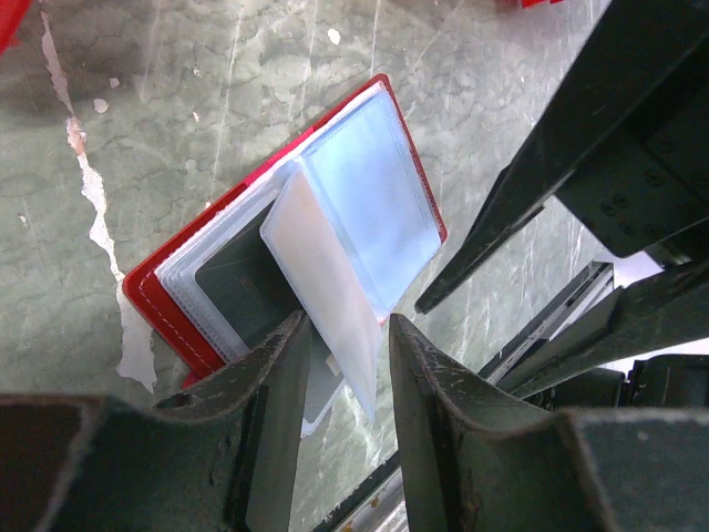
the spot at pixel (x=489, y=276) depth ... 330 mm
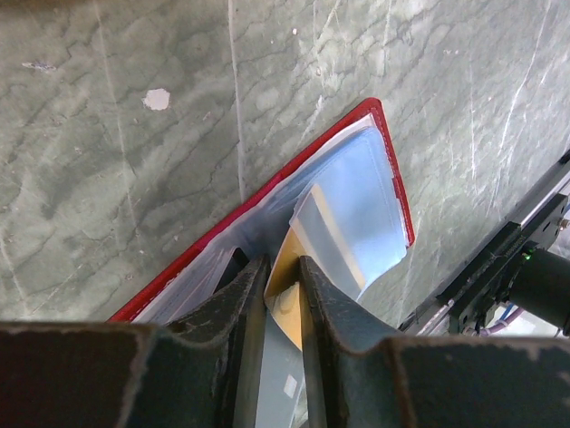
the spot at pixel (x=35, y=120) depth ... 92 mm
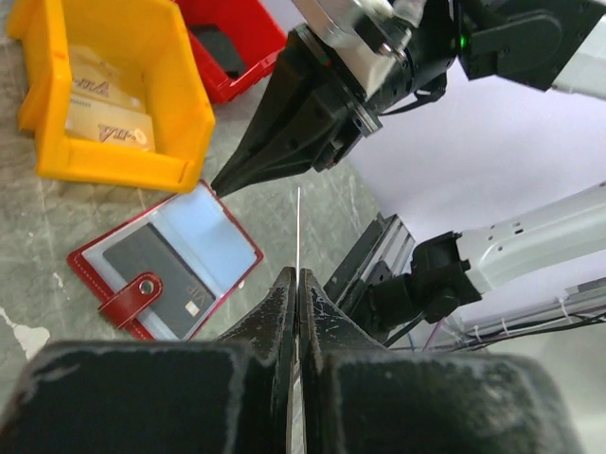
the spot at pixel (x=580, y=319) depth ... 655 mm
